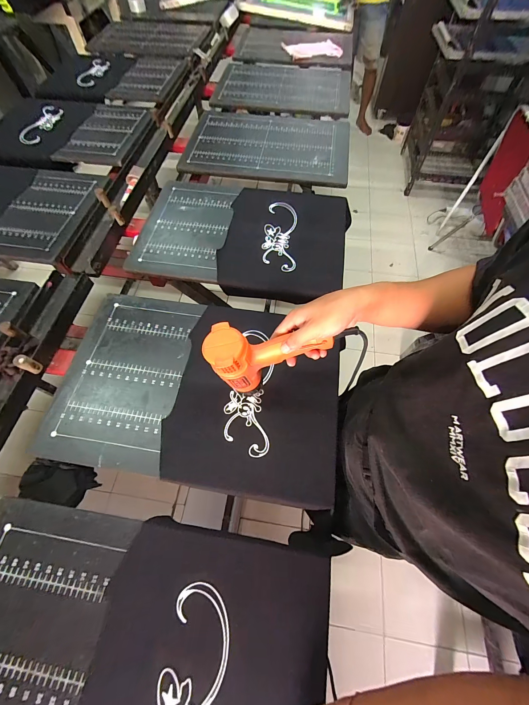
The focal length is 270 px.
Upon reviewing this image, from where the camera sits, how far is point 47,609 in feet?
1.416

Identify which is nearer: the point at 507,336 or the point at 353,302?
the point at 507,336

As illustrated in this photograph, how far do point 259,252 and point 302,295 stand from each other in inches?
7.15

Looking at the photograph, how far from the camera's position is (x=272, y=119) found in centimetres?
113.6

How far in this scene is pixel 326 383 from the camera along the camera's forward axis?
1.951 ft

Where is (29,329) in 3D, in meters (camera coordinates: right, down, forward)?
(-0.587, -0.057, 0.684)

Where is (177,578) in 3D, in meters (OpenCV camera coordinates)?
(-0.142, 0.370, 0.447)

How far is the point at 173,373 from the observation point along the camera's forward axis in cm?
61.4

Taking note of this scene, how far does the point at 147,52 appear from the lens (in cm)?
186.9

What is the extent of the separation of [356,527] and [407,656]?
1040mm

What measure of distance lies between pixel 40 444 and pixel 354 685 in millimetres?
1294

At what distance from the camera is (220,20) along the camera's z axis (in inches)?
67.33

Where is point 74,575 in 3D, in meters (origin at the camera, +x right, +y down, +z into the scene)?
(-0.314, 0.369, 0.451)

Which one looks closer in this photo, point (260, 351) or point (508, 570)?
point (508, 570)

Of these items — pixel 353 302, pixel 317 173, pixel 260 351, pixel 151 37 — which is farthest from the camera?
pixel 151 37

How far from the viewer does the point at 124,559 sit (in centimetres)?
45.8

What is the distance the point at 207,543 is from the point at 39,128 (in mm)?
1651

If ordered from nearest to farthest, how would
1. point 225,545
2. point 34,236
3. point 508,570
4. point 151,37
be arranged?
point 508,570
point 225,545
point 34,236
point 151,37

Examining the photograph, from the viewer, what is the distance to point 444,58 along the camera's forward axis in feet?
5.763

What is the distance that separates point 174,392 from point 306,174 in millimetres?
894

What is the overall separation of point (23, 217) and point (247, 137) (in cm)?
84.4

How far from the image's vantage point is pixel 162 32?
1.711m

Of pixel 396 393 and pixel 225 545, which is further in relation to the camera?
pixel 225 545
